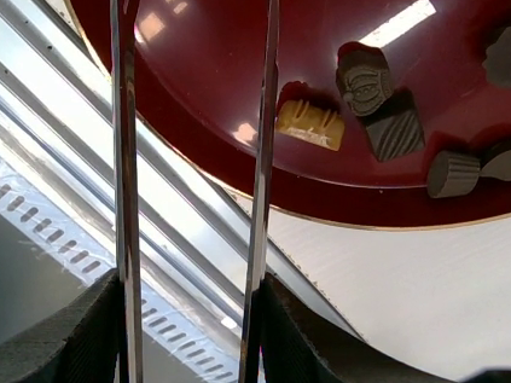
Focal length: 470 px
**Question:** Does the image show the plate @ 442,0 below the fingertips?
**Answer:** No.

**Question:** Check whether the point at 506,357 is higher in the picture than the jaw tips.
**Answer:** No.

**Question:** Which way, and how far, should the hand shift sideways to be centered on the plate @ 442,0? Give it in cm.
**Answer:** Right by 10.5 cm.

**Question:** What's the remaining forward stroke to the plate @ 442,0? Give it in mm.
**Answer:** Roughly 117 mm.

